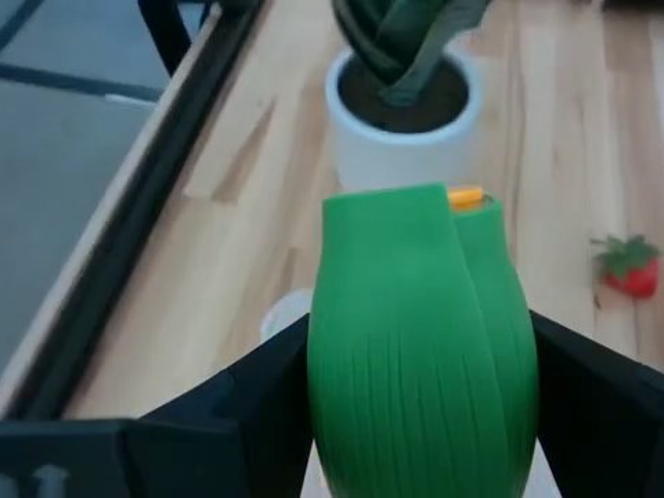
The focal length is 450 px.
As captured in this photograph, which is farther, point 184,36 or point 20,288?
point 20,288

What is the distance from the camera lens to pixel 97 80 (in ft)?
5.115

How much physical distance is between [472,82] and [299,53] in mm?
181

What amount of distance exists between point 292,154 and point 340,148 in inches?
2.54

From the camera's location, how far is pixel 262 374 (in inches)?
2.90

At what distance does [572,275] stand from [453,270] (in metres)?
0.246

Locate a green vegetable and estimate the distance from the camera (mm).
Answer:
(421,345), 73 mm

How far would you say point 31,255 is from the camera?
1261 millimetres

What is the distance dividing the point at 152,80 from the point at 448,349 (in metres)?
1.692

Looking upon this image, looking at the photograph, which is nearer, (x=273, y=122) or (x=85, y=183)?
(x=273, y=122)

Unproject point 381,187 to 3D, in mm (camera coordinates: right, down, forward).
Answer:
(32, -39, 286)

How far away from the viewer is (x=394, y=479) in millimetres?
74

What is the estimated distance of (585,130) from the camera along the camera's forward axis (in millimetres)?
334

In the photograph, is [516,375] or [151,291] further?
[151,291]

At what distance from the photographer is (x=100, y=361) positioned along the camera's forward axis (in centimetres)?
27.5

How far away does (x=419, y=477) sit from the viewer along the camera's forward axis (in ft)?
0.238

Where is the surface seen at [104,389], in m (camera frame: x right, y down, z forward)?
(-0.129, 0.080, 0.267)

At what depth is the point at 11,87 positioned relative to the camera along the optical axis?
5.138 feet
